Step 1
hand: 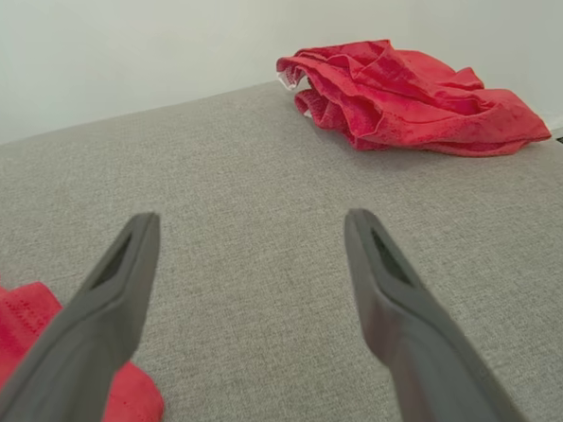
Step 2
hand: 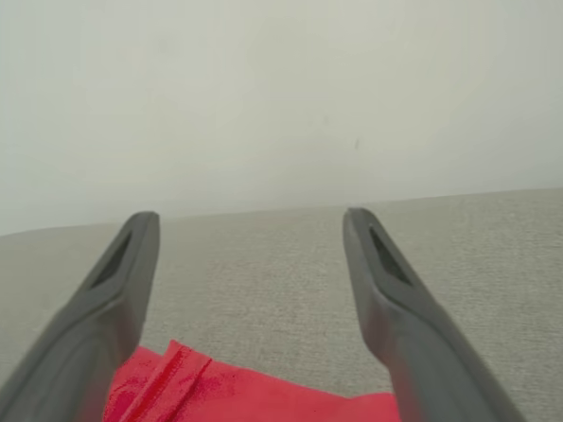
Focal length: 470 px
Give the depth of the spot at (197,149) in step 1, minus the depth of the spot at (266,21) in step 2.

-0.205 m

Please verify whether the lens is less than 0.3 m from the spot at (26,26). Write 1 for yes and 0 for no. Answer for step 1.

0

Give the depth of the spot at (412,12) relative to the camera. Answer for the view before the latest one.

About 0.689 m

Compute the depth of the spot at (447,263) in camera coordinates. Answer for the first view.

About 0.246 m

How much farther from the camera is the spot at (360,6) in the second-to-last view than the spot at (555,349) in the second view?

0.421 m

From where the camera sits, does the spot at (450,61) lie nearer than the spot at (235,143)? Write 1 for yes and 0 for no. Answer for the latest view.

1

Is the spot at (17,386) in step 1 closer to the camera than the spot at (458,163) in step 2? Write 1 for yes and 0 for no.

1

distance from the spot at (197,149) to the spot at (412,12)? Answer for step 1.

About 0.482 m

